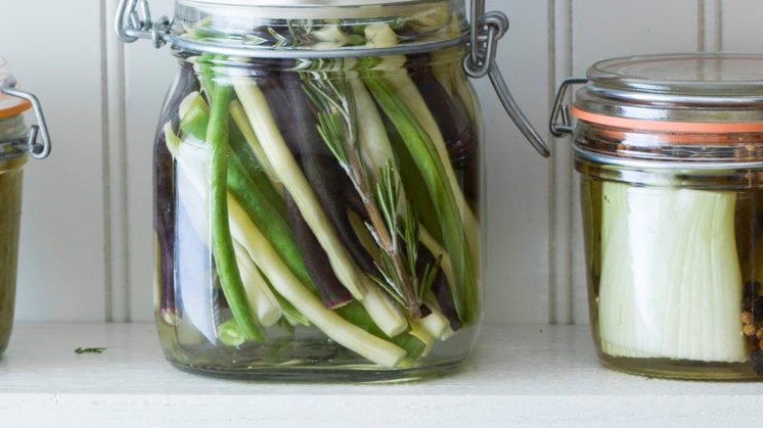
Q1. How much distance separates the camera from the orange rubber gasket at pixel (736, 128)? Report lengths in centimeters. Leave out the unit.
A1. 92.9

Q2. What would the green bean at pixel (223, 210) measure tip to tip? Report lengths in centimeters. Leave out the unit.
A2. 8.7

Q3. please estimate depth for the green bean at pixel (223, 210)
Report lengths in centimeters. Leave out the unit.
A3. 93.1

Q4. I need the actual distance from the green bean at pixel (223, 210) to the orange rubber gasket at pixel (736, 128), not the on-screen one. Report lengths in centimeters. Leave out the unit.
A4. 17.6

